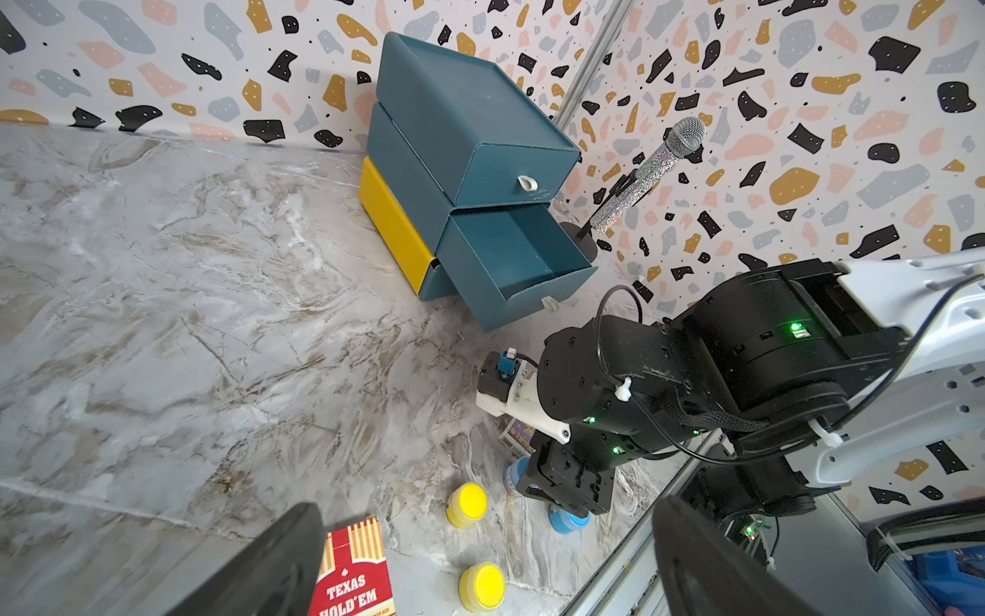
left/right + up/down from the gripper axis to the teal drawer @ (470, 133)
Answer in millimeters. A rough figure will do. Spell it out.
Left by seventeen millimetres / up by eighty-eight millimetres.
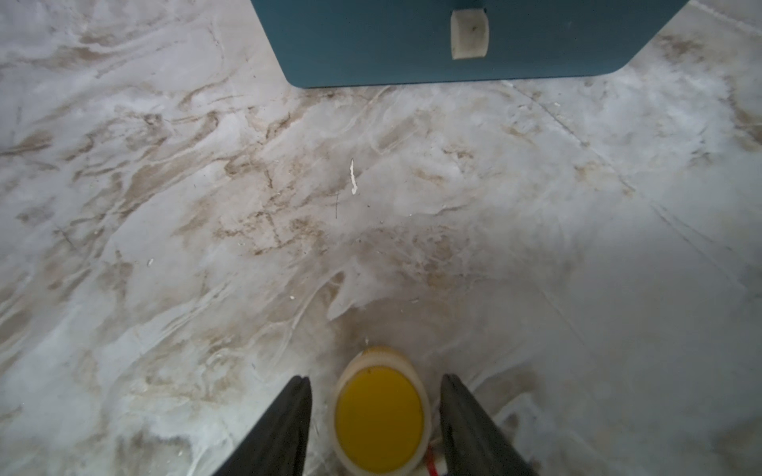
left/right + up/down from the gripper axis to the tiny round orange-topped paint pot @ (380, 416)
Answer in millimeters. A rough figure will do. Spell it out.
Right by one millimetre / down by four millimetres.
